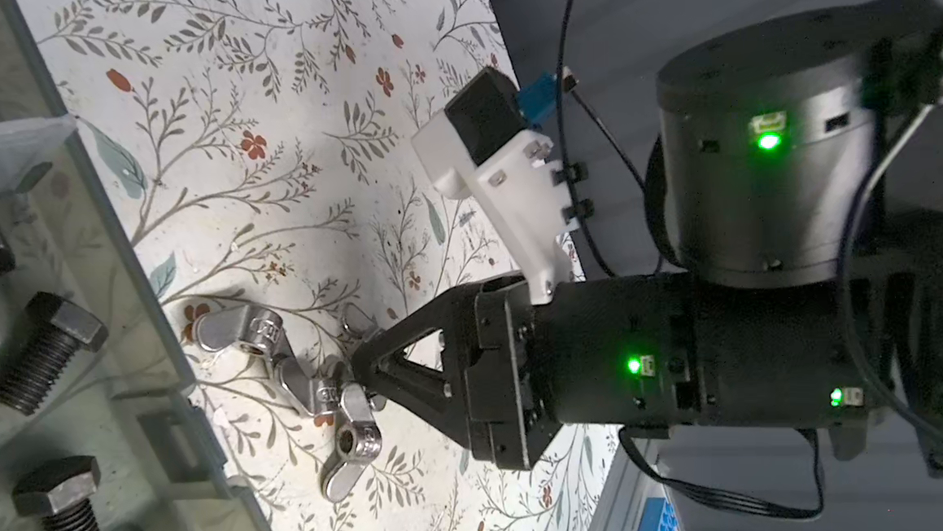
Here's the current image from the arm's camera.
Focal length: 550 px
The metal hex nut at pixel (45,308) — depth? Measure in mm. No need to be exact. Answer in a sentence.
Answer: It's 171 mm away.
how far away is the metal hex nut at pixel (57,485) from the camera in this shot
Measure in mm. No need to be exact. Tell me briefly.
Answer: Somewhere near 162 mm.
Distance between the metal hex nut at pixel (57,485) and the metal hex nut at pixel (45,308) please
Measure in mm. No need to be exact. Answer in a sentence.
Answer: That's roughly 51 mm.
